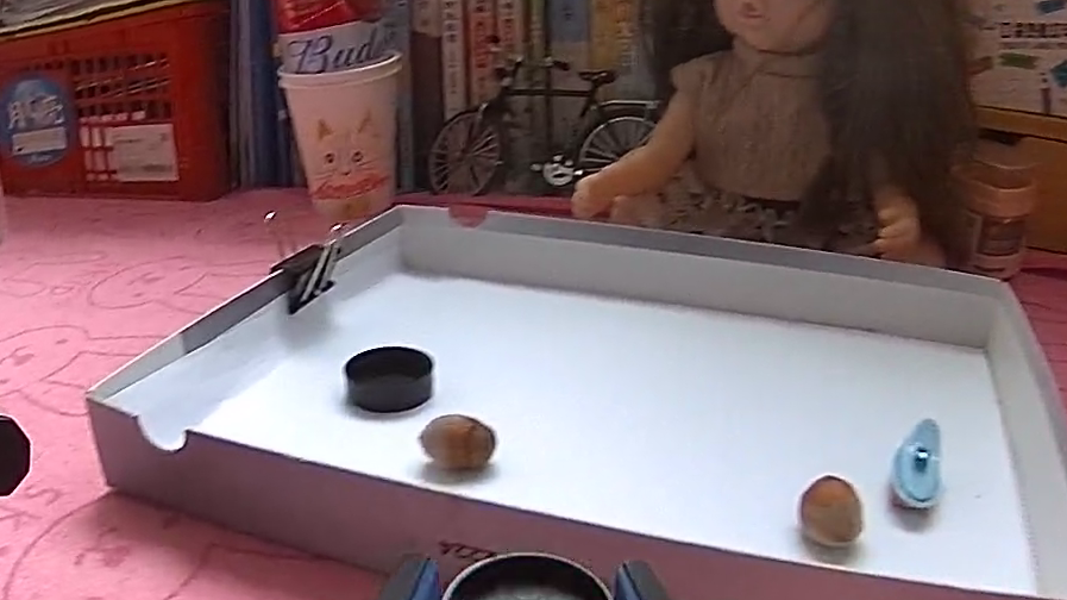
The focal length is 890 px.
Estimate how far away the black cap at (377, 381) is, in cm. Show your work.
True size ≈ 3.3 cm
Endpoints: (346, 381), (432, 381)
Size in the image = 432 - 346 = 86 px
Distance from the camera = focal length * true size / size in the image = 890 * 3.3 / 86 = 34.2 cm
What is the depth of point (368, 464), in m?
0.293
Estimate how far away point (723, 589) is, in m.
0.204
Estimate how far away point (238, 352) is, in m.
0.338
